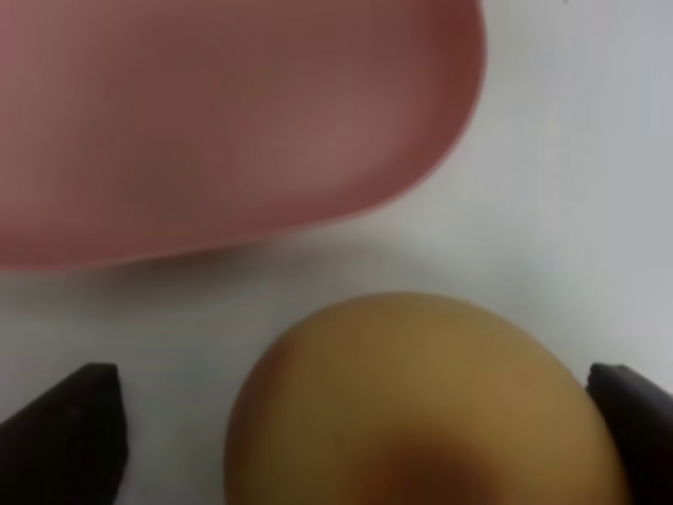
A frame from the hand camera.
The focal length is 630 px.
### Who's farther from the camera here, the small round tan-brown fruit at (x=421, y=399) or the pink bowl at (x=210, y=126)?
the pink bowl

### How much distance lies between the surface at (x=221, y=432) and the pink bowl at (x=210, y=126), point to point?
approximately 6 cm

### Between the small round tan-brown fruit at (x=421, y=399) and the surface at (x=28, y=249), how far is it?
approximately 8 cm

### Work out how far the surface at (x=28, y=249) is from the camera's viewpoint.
approximately 12 cm

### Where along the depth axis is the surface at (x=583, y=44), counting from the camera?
approximately 16 cm

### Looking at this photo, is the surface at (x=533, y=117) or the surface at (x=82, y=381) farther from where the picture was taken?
the surface at (x=533, y=117)

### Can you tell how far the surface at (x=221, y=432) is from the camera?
approximately 12 cm

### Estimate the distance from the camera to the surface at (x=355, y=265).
approximately 13 cm

